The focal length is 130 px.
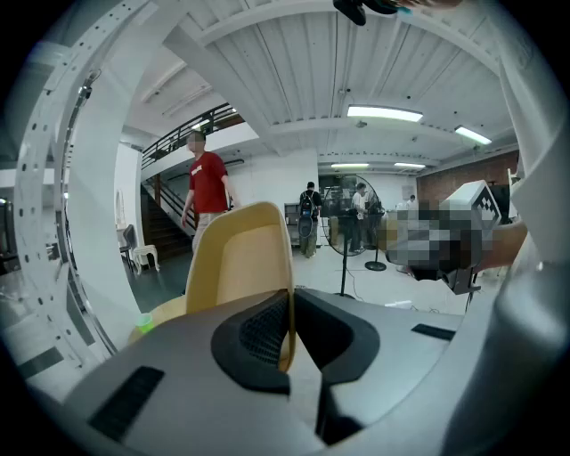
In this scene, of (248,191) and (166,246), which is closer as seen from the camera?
(166,246)

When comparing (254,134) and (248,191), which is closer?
(254,134)

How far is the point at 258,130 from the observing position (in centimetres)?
216.0

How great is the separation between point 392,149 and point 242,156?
4635 millimetres

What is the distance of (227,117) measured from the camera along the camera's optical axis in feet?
8.636

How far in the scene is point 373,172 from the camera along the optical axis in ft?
14.181

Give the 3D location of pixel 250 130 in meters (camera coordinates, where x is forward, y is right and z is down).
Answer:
(2.400, -0.722, -1.954)

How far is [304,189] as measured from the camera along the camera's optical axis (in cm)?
367.5

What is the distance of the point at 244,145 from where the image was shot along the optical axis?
2657mm

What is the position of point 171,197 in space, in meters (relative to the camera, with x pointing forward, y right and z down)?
(3.146, -3.297, -0.788)

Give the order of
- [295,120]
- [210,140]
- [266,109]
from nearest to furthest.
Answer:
[266,109] < [295,120] < [210,140]

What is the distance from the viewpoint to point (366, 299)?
140.7 cm

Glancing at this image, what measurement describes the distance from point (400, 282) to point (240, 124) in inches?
163.83

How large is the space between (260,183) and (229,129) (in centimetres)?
170.2

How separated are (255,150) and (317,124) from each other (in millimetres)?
1967

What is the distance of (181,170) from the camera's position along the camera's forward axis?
12.089 ft

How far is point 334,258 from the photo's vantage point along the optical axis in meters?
2.835

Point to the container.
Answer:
(239, 259)
